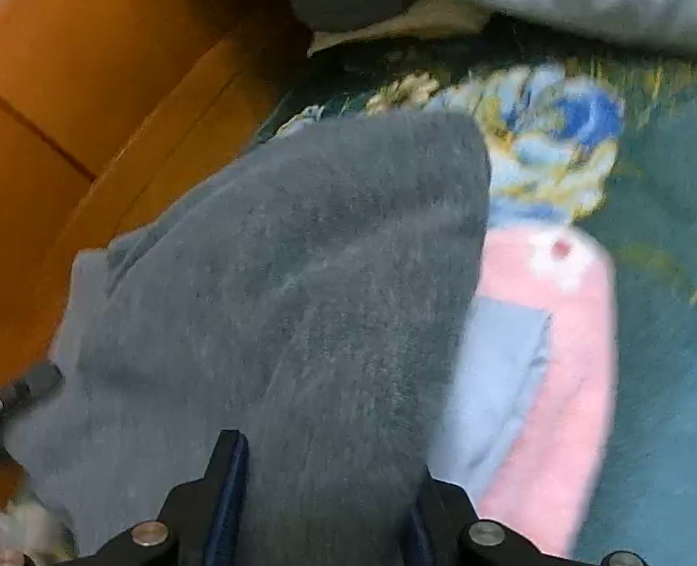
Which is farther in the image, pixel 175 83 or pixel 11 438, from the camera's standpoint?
pixel 175 83

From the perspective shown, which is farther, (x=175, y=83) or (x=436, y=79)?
(x=175, y=83)

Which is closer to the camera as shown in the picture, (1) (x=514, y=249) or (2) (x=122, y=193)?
(1) (x=514, y=249)

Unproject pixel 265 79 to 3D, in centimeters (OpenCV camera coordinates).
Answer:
(-11.0, -28.3, 61.3)

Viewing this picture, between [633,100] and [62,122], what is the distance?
55.3cm

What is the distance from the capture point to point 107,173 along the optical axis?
50.2 centimetres

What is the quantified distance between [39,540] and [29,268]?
0.302 meters

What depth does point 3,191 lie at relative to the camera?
0.422m

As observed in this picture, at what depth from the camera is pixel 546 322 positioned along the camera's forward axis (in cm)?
16.2

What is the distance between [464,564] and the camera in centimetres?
7.0

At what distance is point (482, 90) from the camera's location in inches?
14.98

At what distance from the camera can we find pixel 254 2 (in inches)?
22.28

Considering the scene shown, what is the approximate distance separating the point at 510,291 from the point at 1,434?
279 millimetres

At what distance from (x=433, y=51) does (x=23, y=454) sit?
0.503 meters

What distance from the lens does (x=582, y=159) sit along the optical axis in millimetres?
283

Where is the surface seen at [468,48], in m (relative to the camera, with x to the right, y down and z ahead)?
(0.122, -0.235, 0.428)

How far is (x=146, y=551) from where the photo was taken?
6.4 centimetres

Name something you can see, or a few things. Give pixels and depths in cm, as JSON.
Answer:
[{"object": "pink clothes", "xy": [557, 379], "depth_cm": 16.8}]
